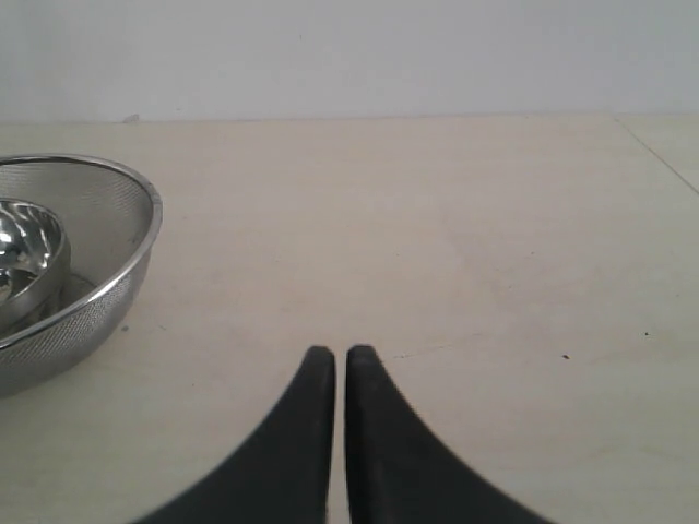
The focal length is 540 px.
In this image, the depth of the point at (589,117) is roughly 66 cm.
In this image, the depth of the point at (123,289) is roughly 29 cm.
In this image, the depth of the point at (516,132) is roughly 63 cm.
